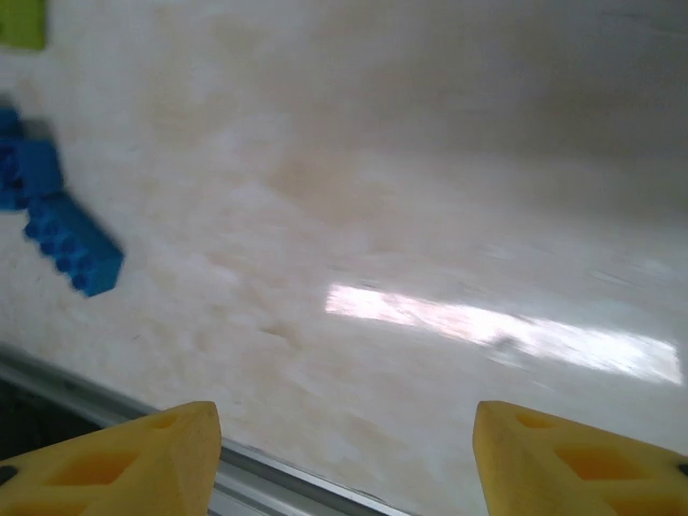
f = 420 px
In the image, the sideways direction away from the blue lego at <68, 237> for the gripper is right.
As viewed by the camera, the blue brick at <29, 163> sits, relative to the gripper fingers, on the left.
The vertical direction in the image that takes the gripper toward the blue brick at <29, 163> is up.
